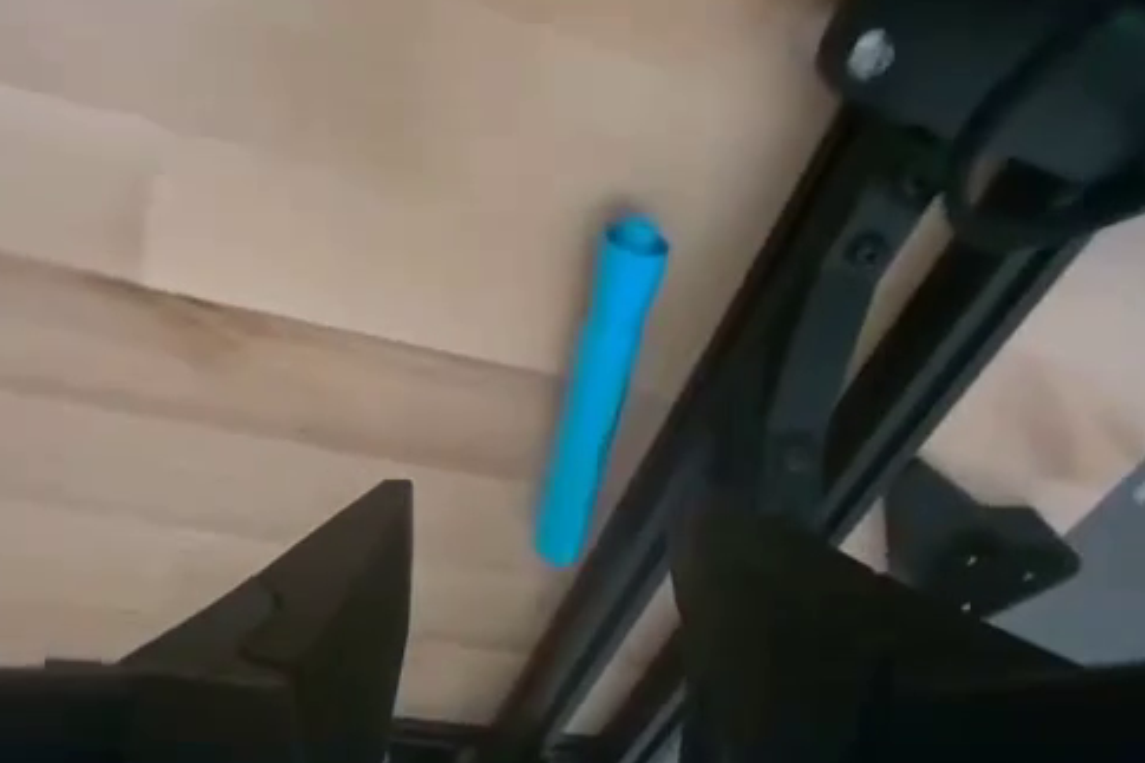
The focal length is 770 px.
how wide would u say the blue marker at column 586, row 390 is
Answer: 0.7 inches.
